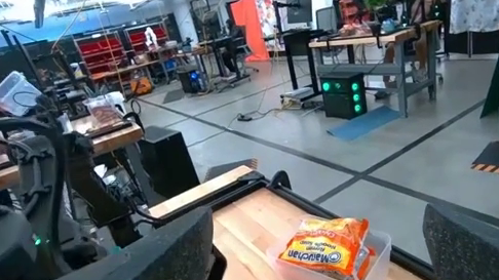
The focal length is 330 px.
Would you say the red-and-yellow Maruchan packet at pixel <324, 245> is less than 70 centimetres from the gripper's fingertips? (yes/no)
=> yes
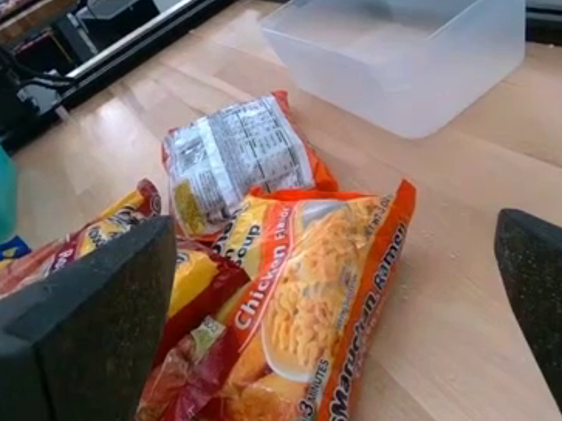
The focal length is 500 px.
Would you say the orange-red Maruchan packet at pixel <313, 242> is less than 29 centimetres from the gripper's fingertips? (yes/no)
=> yes
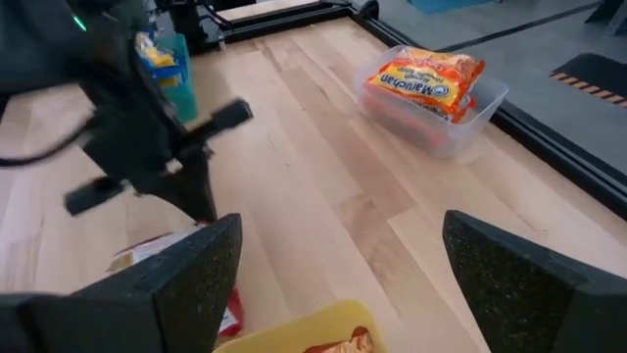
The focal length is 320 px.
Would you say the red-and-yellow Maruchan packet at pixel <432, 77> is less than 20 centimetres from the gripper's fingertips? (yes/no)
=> no
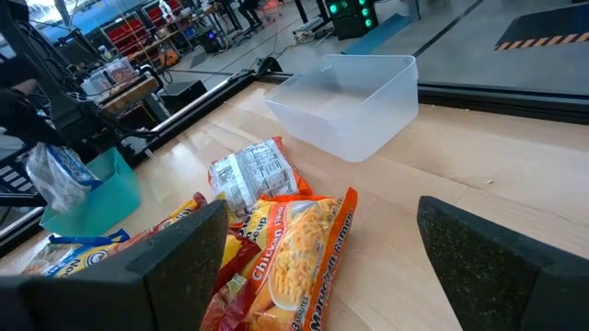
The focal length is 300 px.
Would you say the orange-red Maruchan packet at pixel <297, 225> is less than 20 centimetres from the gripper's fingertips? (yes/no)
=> yes
